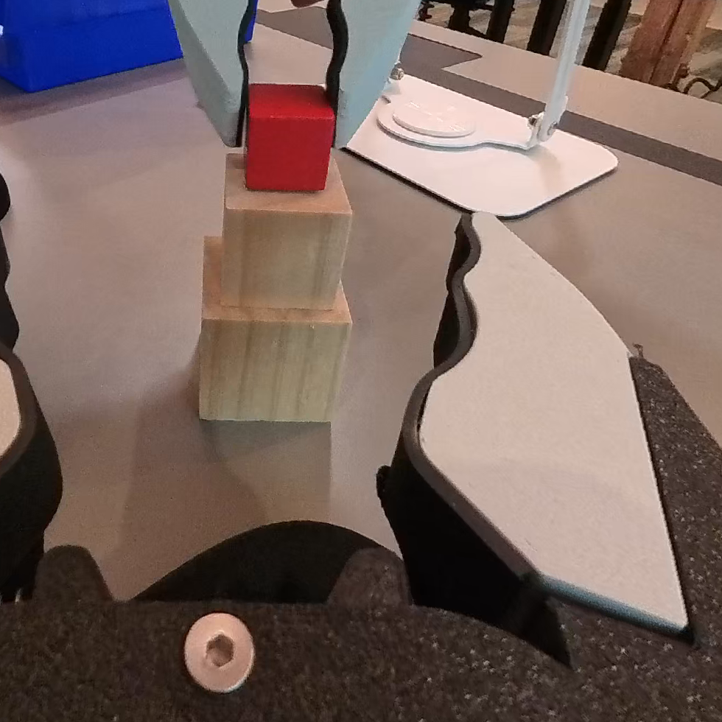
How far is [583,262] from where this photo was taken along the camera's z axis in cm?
35.1

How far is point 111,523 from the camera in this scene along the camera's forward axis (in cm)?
18.9

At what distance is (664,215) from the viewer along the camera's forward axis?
408 millimetres

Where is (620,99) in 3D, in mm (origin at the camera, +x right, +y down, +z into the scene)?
(231, -245, 573)

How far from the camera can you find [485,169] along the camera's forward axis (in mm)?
415

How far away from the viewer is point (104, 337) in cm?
24.2

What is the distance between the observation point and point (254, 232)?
0.569 ft

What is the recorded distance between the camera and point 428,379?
0.285 ft

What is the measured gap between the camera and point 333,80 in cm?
16.6

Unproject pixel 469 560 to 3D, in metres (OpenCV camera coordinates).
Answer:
(0.010, 0.021, 0.075)

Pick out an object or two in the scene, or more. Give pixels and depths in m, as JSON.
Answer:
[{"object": "big flat grey table", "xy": [100, 224], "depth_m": 0.299}, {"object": "small red wooden cube", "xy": [287, 147], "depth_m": 0.167}, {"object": "big pale wooden cube", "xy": [272, 365], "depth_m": 0.209}, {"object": "smaller pale wooden cube", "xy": [286, 250], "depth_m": 0.180}, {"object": "bright blue plastic bin", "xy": [46, 9], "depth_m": 0.371}]

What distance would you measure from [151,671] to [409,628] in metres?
0.022
